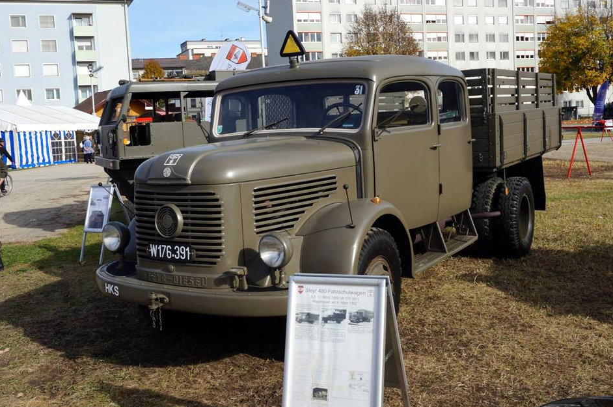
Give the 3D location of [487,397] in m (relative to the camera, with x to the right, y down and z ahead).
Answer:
(1.11, 1.19, 4.11)

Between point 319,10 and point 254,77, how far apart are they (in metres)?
67.6

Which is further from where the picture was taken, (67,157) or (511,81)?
(67,157)

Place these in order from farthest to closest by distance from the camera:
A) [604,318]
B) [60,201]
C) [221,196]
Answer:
[60,201], [604,318], [221,196]

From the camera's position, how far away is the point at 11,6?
193ft

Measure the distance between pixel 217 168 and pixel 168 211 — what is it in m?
0.47

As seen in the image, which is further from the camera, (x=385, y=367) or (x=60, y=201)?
(x=60, y=201)

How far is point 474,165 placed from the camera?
276 inches

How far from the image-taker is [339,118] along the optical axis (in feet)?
17.4

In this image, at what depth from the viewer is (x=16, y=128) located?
2918 cm

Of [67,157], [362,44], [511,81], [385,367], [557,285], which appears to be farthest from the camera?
[362,44]

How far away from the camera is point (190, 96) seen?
11.6m

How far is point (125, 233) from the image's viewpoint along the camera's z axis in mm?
5221

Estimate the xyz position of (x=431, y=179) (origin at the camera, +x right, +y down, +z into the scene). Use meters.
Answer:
(1.11, -0.21, 5.88)

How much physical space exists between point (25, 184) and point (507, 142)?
1831 centimetres

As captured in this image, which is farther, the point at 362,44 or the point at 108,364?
the point at 362,44

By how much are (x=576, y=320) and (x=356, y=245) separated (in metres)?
2.25

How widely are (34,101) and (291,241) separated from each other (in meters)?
61.9

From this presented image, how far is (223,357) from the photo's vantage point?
5108 mm

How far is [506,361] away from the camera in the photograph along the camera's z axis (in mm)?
4644

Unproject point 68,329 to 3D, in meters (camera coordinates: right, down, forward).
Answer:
(-2.19, 1.16, 6.01)

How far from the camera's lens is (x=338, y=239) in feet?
14.3

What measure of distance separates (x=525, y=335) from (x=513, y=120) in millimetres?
2968
